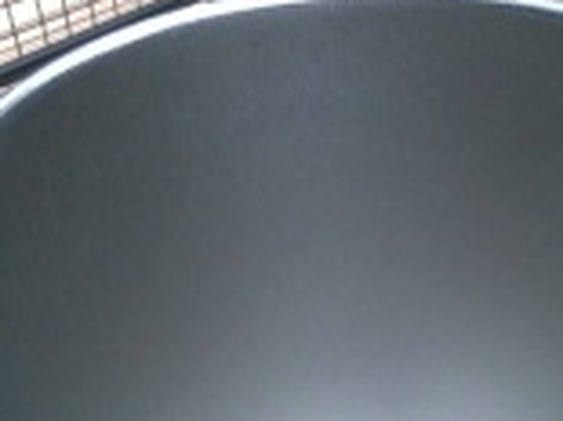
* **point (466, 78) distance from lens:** 8.7 centimetres
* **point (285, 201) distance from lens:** 9.5 centimetres
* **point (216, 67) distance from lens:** 8.5 centimetres
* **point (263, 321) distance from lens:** 10.0 centimetres
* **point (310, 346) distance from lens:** 10.3 centimetres
